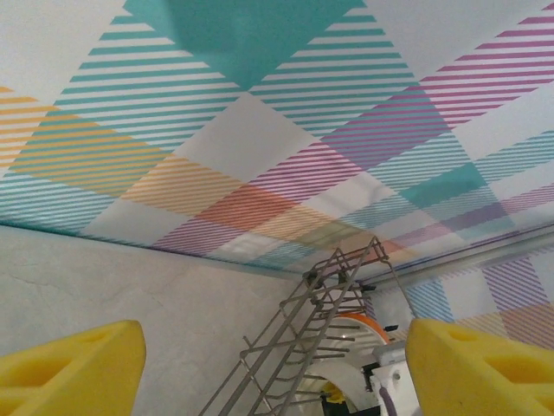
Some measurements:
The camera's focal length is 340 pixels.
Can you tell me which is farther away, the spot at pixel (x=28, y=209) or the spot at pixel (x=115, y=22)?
the spot at pixel (x=28, y=209)

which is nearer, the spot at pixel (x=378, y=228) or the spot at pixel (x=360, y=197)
the spot at pixel (x=360, y=197)

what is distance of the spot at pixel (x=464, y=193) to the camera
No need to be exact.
18 inches

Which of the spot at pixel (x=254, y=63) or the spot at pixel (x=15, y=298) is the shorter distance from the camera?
the spot at pixel (x=254, y=63)

